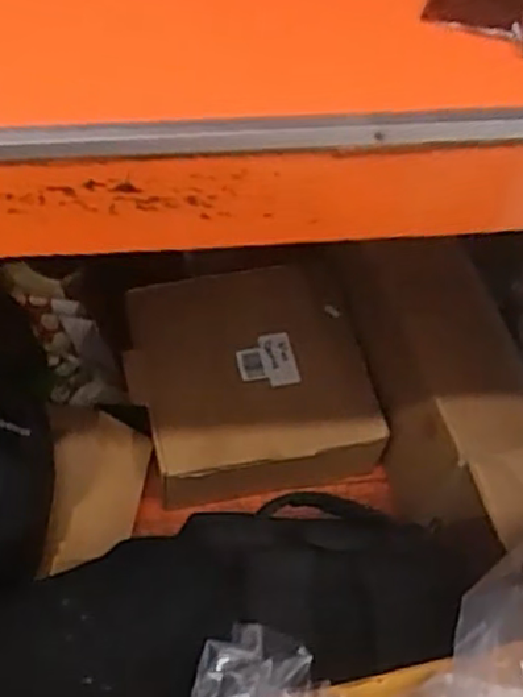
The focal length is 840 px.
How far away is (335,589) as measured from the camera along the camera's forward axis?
0.74 metres

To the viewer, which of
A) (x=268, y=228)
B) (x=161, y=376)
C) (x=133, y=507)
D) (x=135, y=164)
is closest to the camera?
(x=135, y=164)

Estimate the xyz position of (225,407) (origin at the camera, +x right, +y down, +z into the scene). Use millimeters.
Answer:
(-41, 69, 951)

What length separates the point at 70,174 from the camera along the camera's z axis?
38.0cm

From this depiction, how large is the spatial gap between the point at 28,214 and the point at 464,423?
1.883 ft

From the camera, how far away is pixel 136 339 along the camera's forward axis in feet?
3.32

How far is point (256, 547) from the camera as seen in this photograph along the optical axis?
29.90 inches

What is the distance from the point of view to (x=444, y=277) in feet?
3.40

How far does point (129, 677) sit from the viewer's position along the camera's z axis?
552 mm

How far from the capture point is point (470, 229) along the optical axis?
44.7cm

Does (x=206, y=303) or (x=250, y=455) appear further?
(x=206, y=303)

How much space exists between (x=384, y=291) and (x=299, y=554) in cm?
39.3

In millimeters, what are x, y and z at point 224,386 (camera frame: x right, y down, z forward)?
(-43, 46, 967)

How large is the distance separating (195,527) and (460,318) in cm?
43.2

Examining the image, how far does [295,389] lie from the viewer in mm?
973

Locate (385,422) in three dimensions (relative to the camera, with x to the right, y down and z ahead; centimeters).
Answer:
(13.7, 8.4, 94.3)

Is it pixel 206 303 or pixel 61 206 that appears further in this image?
pixel 206 303

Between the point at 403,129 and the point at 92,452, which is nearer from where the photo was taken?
the point at 403,129

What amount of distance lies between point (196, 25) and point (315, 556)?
0.63 metres

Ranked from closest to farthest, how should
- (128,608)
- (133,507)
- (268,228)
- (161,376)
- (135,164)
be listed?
1. (135,164)
2. (268,228)
3. (128,608)
4. (133,507)
5. (161,376)

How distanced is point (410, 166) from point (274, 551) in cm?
44.2

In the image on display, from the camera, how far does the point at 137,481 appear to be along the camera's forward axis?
0.90 metres

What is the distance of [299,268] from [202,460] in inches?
10.95
